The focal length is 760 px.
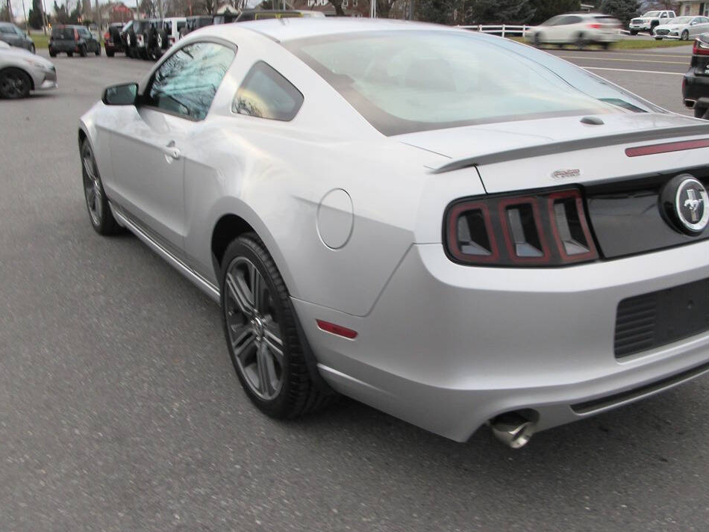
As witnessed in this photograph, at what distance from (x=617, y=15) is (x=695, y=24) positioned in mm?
24386

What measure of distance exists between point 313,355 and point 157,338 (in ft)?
4.60

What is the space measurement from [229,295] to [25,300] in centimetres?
176

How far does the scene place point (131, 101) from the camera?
4234mm

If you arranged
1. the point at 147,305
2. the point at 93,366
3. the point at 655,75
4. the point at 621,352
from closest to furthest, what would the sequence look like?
1. the point at 621,352
2. the point at 93,366
3. the point at 147,305
4. the point at 655,75

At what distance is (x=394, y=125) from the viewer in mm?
2591

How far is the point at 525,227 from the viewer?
2.17 m

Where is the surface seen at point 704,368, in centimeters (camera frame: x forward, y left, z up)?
(250, -115, -34)

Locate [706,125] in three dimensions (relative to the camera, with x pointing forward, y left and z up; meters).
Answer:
(2.56, -1.19, 0.47)

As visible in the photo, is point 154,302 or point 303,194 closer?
point 303,194

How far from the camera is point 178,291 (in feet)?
14.5

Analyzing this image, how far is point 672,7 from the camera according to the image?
252 feet

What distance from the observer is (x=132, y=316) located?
4.07 meters

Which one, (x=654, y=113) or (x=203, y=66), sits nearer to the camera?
(x=654, y=113)

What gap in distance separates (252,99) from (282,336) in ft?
3.56

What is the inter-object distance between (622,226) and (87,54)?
45.0 meters

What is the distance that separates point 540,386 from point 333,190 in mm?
889

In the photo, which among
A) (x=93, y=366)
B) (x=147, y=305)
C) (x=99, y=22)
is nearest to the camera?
(x=93, y=366)

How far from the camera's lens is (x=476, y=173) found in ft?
7.10

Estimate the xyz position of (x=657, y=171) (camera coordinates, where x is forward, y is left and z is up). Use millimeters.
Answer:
(2318, -922, 288)

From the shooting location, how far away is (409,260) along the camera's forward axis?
2.16 metres

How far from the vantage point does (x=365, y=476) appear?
2.65 metres
